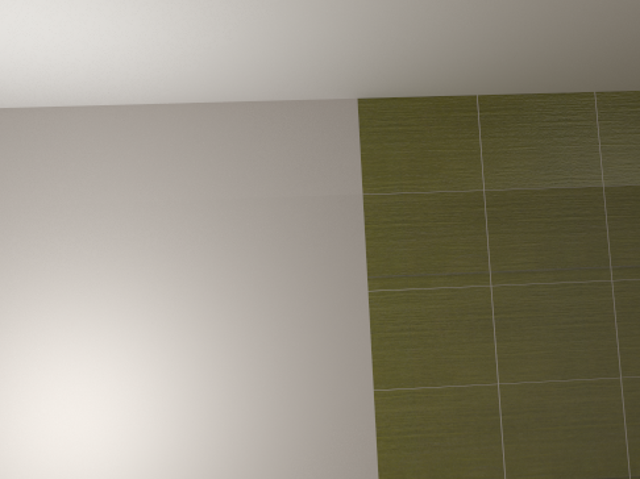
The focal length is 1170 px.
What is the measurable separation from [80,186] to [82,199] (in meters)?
0.06

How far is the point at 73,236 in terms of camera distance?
16.0ft

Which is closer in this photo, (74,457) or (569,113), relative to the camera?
(74,457)

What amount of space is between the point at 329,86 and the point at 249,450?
1531 mm

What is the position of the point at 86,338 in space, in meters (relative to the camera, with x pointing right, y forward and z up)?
(-0.94, 4.79, -0.40)

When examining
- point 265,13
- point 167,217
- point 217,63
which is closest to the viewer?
point 265,13

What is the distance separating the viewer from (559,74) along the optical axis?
4.83 meters

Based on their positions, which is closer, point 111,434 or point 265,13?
point 265,13

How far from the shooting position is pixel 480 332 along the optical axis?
15.9 feet

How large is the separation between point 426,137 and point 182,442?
1.64m

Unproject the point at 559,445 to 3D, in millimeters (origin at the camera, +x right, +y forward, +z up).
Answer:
(986, 4738, -850)

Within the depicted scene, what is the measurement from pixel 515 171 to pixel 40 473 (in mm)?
2315

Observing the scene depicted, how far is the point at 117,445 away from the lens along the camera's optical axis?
470cm

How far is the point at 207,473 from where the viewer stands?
4.69m

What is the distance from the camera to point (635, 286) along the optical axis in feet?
16.0

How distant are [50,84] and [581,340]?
2.40 meters

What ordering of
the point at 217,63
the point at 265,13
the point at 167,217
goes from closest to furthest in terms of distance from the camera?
the point at 265,13 → the point at 217,63 → the point at 167,217

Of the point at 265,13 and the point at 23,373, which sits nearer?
the point at 265,13

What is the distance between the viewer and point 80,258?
16.0 feet

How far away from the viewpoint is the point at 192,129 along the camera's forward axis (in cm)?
499

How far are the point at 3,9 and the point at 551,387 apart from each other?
2.56 metres

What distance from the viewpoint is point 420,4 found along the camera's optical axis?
4.09 meters

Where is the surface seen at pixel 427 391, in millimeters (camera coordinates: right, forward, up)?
(442, 4775, -627)
